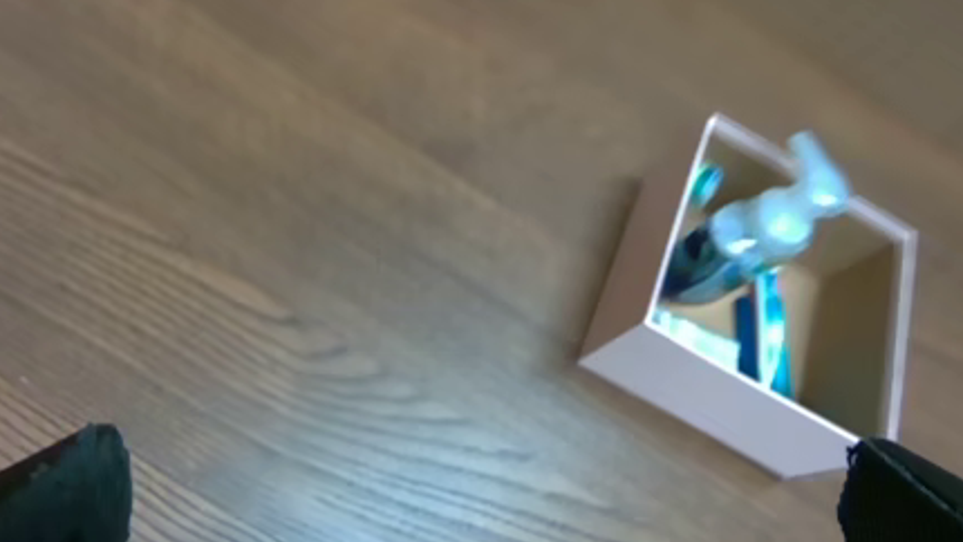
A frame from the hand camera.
Operator: How much space is there between your fingertips and the bottle at (755,234)?
Robot: 43.1 cm.
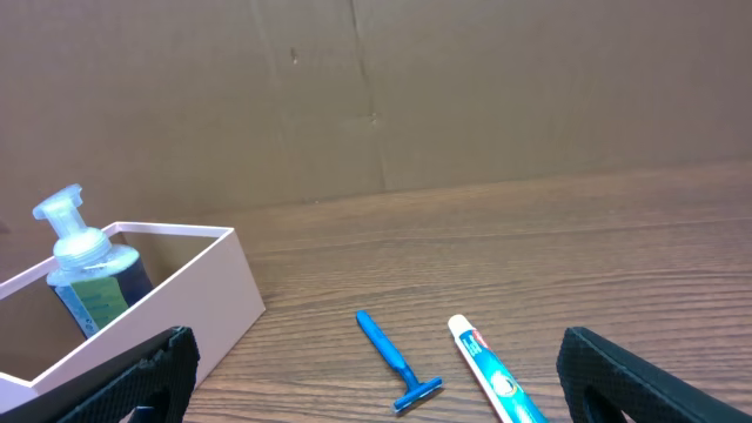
Operator: How much space is there between your fingertips and the toothpaste tube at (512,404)?
Robot: 20.4 cm.
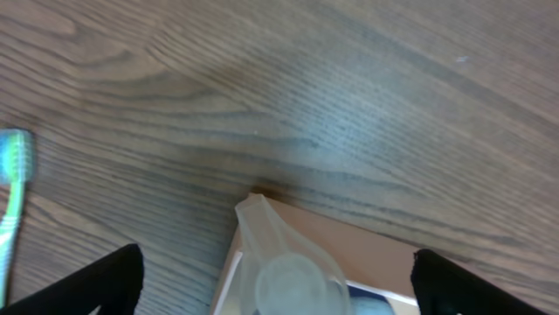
Operator: How much space is there between your fingertips and the green toothbrush?
Robot: 20.1 cm.
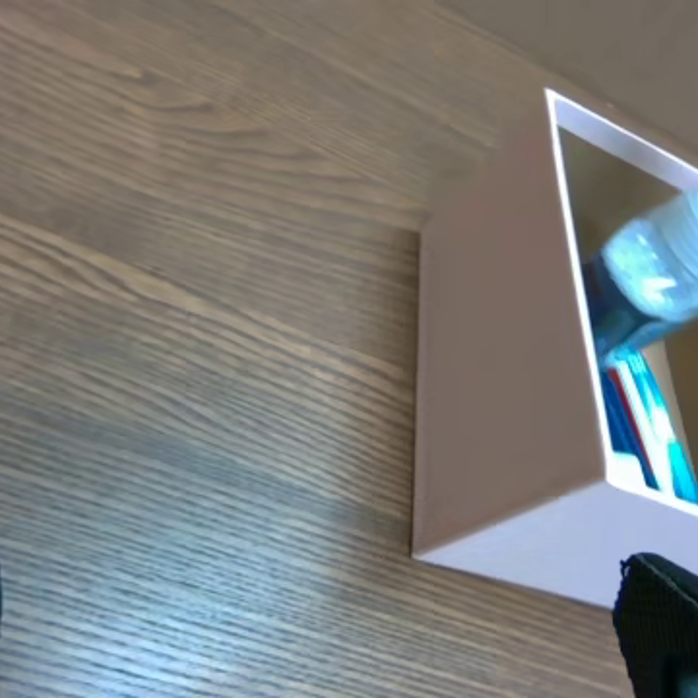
Operator: How much space is there between your fingertips and the bottle?
Robot: 20.9 cm.
